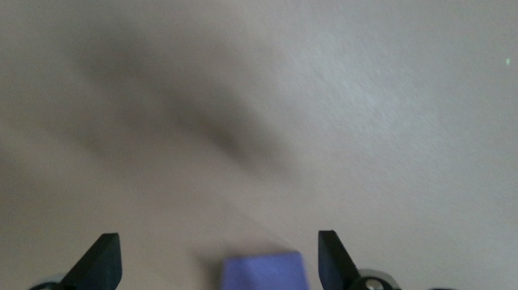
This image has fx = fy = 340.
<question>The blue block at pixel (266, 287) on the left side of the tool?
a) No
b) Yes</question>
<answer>a</answer>
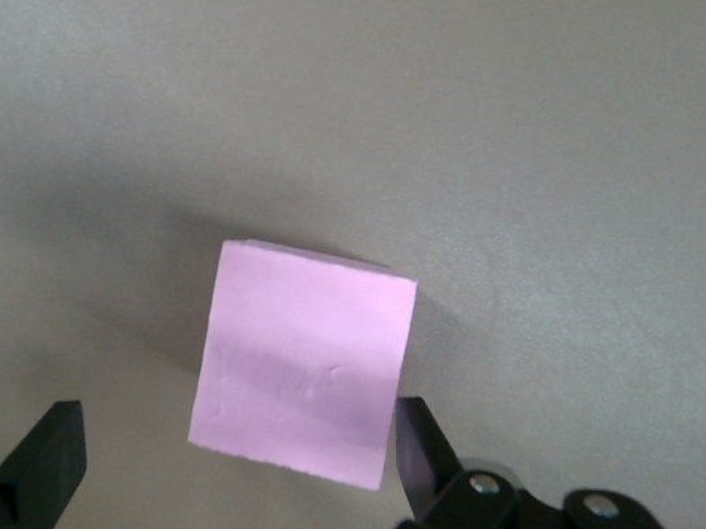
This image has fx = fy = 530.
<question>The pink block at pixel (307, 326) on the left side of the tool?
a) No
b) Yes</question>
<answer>a</answer>
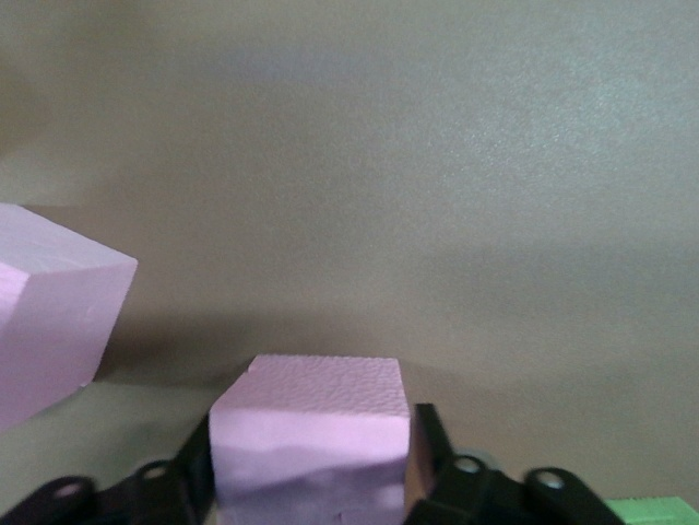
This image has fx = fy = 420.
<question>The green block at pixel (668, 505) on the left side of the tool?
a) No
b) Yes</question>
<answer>a</answer>
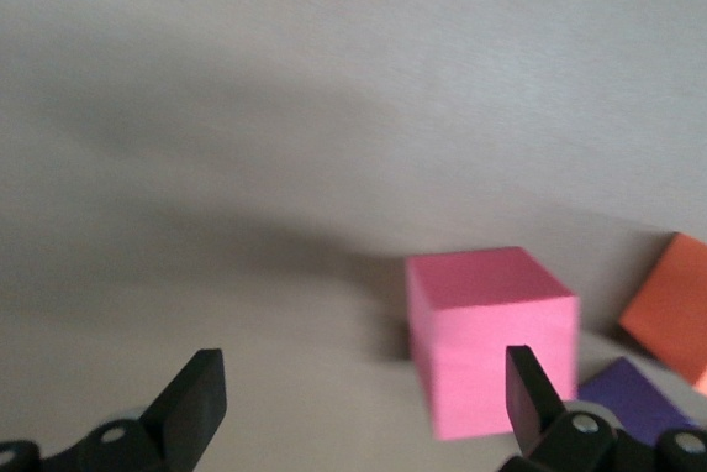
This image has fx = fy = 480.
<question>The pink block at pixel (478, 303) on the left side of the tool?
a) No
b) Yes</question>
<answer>a</answer>
